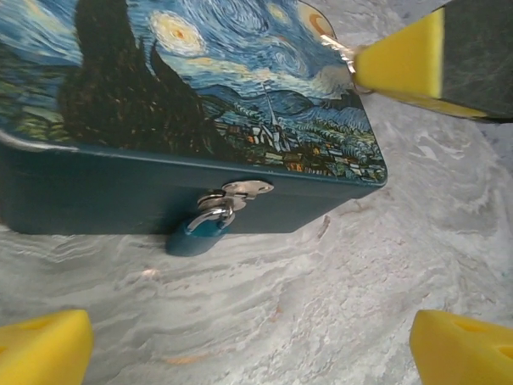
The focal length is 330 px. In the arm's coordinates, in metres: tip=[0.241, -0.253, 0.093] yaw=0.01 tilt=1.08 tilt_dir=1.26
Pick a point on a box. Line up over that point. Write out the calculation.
Box: at (119, 109)
Going straight down, the gripper lands at: (162, 357)
Error right in the image ≈ -0.048 m
Error up in the image ≈ 0.060 m
Image right, in the arm's axes = (cos(yaw), sin(yaw)) = (cos(0.01), sin(0.01)) = (1.000, 0.010)
Image up, in the arm's axes = (-sin(yaw), cos(yaw)) = (-0.010, 1.000)
Move = error right · image right + error up · image up = -0.048 · (1.000, 0.010) + 0.060 · (-0.010, 1.000) = (-0.049, 0.060) m
New position = tip + move = (0.241, -0.253) + (-0.049, 0.060) = (0.192, -0.193) m
Distance to move = √((-0.049)² + 0.060²) = 0.077 m
Lined up before moving (within 0.02 m)? 0.077 ≥ 0.02, so no
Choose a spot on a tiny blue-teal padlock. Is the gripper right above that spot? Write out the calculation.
Tiny blue-teal padlock: at (197, 235)
Going straight down, the gripper lands at: (162, 357)
Error right in the image ≈ 0.001 m
Error up in the image ≈ 0.051 m
Image right, in the arm's axes = (cos(yaw), sin(yaw)) = (cos(0.01), sin(0.01)) = (1.000, 0.010)
Image up, in the arm's axes = (-sin(yaw), cos(yaw)) = (-0.010, 1.000)
Move = error right · image right + error up · image up = 0.001 · (1.000, 0.010) + 0.051 · (-0.010, 1.000) = (0.000, 0.051) m
New position = tip + move = (0.241, -0.253) + (0.000, 0.051) = (0.241, -0.202) m
Distance to move = √(0.000² + 0.051²) = 0.051 m
Lined up (within 0.02 m)? 0.051 ≥ 0.02, so no
